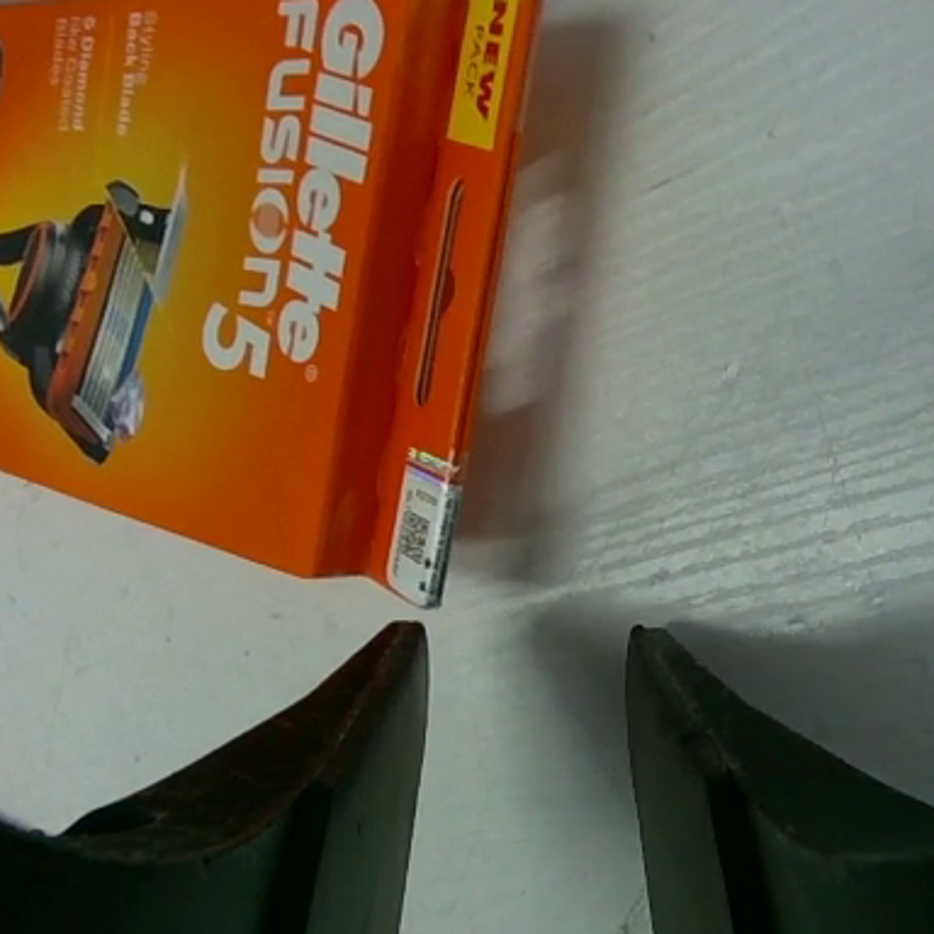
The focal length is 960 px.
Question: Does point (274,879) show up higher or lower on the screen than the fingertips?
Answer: lower

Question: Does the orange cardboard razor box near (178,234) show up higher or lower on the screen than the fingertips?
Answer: higher

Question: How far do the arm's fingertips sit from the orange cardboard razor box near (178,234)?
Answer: roughly 96 mm

